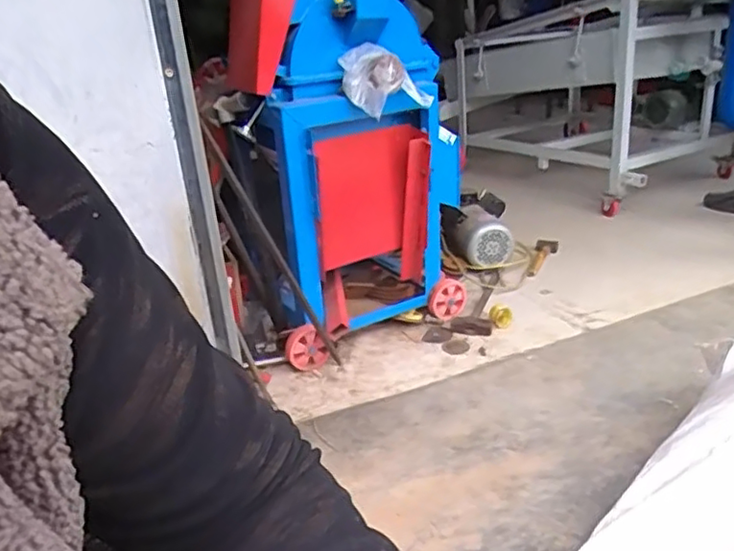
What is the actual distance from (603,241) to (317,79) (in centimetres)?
114.7

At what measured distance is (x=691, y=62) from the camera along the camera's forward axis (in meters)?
2.17

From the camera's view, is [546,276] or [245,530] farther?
[546,276]

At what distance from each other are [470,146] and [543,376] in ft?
4.65

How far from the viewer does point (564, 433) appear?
1.26 metres

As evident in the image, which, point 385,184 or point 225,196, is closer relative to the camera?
point 225,196

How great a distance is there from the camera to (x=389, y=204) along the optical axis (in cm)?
154.8

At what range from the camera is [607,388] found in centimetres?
137.6

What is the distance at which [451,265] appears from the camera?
72.28 inches

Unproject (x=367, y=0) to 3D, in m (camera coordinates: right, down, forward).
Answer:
(0.002, -0.558, 1.304)

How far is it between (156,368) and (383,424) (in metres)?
1.10

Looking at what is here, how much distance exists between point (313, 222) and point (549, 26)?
1388 mm

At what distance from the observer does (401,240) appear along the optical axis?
1616 mm

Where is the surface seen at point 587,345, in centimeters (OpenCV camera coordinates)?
(52.6, 16.6, 153.2)

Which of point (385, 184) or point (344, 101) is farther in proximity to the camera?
point (385, 184)

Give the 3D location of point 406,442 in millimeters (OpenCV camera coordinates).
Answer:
(79, 336, 1295)

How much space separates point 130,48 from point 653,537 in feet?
2.95

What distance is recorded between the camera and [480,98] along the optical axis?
2.59 meters

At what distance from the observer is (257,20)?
4.338 ft

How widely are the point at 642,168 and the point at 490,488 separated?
64.81 inches

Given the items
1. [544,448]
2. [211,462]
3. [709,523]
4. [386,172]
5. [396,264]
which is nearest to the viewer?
[211,462]

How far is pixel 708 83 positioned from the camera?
2262mm

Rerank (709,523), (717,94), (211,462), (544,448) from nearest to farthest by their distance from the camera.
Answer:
(211,462), (709,523), (544,448), (717,94)
